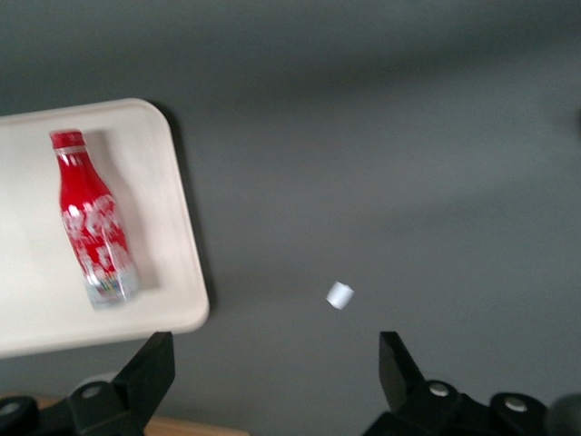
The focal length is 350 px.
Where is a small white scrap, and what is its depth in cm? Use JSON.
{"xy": [340, 294], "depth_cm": 42.9}
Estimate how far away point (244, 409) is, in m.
0.464
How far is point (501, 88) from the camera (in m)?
0.378
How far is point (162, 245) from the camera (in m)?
0.406
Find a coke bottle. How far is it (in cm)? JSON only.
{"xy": [93, 219], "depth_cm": 34.9}
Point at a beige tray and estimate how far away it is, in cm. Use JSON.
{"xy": [36, 301], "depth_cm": 41.6}
